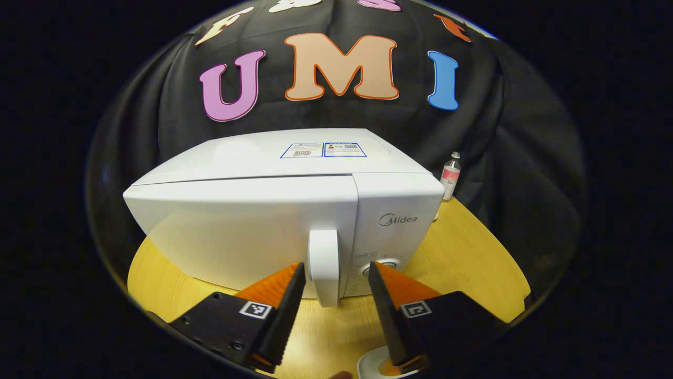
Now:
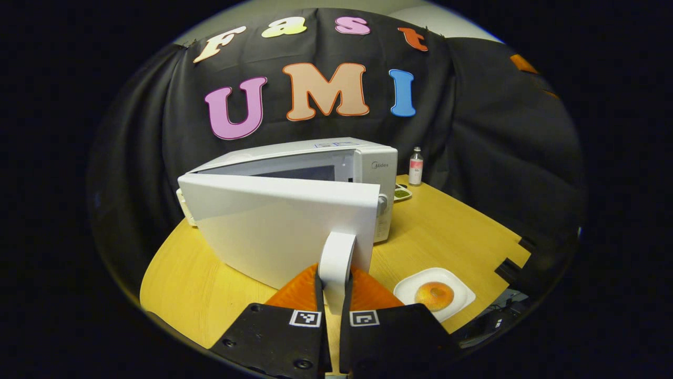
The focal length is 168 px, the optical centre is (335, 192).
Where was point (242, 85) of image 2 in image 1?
[237, 61]
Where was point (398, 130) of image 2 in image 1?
[434, 127]
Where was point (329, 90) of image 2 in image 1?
[346, 64]
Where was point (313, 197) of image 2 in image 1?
moved
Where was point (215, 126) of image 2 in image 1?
[208, 107]
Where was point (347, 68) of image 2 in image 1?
[372, 41]
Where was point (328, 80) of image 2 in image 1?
[344, 53]
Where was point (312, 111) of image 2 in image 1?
[320, 90]
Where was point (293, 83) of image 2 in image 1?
[296, 55]
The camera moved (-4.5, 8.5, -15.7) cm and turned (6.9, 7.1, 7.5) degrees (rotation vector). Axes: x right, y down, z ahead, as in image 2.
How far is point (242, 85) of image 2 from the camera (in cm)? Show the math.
Same point in image 1: (237, 61)
Lens distortion: too large to triangulate
Depth: about 48.7 cm
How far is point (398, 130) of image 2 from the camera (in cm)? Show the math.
Same point in image 1: (434, 127)
Lens distortion: too large to triangulate
Depth: about 69.6 cm
